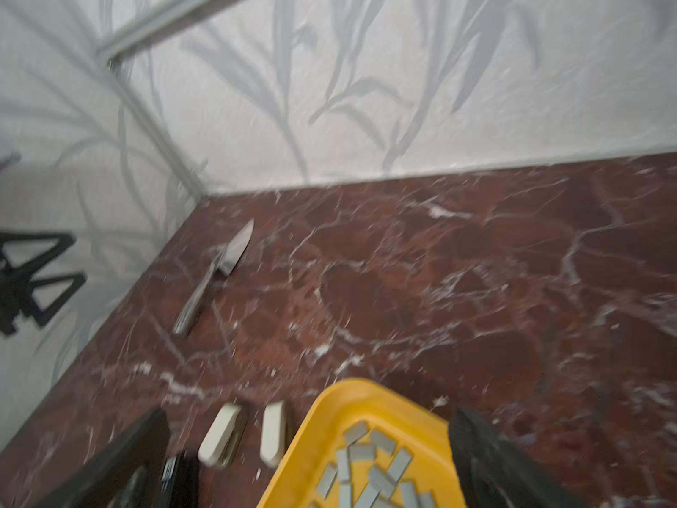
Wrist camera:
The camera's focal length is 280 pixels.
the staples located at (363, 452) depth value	0.314 meters.
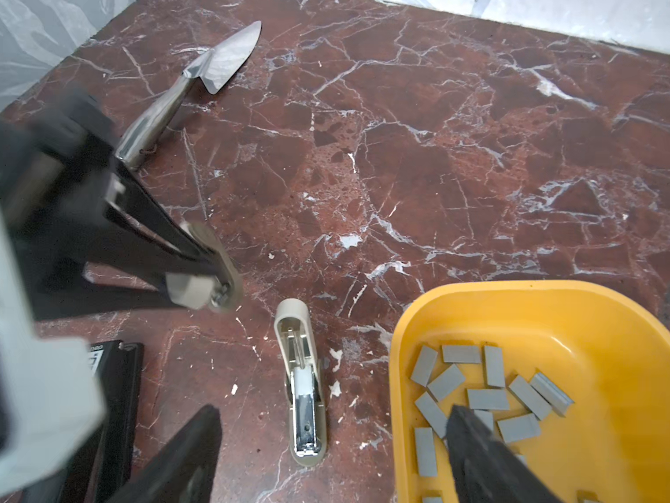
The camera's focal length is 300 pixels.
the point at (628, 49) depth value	0.365 meters.
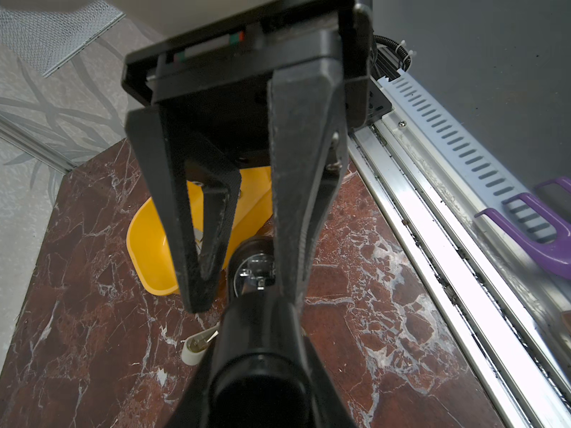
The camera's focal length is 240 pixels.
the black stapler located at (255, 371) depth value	0.057 meters.
